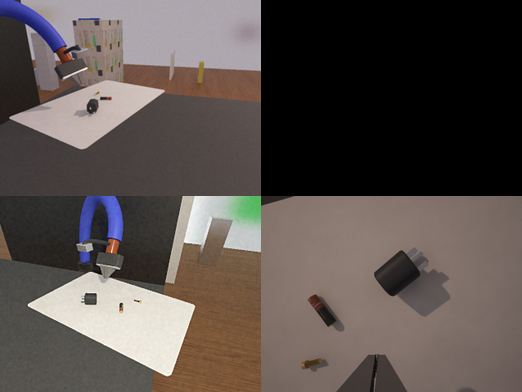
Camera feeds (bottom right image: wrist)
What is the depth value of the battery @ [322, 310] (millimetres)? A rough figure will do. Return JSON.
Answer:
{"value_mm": 213}
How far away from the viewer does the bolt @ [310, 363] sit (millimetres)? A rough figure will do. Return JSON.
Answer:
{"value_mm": 226}
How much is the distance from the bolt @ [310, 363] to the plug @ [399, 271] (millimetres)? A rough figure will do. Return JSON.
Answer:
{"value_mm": 195}
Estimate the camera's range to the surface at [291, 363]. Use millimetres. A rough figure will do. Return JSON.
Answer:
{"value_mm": 243}
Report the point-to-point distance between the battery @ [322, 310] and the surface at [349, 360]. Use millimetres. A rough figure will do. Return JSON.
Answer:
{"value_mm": 86}
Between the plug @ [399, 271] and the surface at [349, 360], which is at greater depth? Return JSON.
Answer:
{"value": "surface at [349, 360]"}
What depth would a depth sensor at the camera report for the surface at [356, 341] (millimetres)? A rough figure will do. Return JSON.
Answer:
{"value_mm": 222}
